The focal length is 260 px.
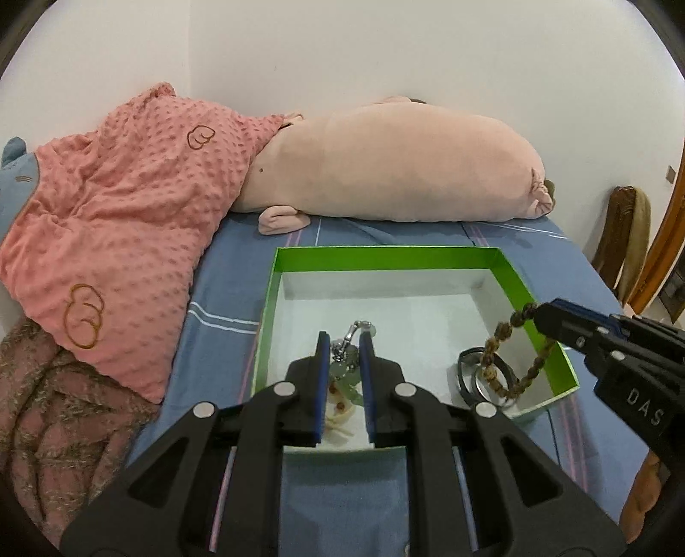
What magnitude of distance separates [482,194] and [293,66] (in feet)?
1.649

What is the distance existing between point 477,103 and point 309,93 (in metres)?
0.427

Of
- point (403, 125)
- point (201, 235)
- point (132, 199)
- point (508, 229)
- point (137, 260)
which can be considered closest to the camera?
point (137, 260)

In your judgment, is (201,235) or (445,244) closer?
(201,235)

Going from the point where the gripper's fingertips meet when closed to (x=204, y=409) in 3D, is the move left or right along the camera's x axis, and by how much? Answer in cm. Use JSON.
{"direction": "left", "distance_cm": 4.1}

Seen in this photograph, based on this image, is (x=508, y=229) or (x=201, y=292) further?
(x=508, y=229)

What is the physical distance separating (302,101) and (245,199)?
0.979 feet

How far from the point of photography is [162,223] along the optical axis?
298 millimetres

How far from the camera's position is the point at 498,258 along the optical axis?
0.296 metres

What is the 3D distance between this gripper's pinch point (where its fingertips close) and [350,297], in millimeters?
193

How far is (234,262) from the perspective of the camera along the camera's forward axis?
1.227 feet

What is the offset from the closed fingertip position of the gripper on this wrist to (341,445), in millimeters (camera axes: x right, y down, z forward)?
(0, 110, 57)

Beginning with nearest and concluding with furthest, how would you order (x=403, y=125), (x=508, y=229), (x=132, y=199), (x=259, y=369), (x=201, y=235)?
(x=259, y=369)
(x=132, y=199)
(x=201, y=235)
(x=403, y=125)
(x=508, y=229)

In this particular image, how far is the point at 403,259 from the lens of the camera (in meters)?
0.296

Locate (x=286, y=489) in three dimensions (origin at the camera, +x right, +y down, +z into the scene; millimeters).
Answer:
(-46, 179, 159)

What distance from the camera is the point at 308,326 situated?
292 millimetres

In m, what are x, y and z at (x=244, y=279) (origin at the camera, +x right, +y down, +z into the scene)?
(-0.136, 0.009, 0.347)

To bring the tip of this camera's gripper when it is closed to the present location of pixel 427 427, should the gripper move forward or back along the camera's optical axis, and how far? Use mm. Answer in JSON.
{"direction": "back", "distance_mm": 72}

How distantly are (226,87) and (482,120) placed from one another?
1.938 ft

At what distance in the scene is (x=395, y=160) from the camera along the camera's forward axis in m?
0.390

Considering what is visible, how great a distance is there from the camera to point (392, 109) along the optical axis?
0.421m

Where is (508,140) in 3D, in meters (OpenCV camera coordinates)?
(0.323, -0.257, 0.390)

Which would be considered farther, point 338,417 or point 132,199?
point 132,199

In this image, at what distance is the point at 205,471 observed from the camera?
4.5 cm

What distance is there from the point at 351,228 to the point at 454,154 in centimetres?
22.1

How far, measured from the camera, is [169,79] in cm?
38.8

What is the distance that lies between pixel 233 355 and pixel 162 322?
0.284 feet
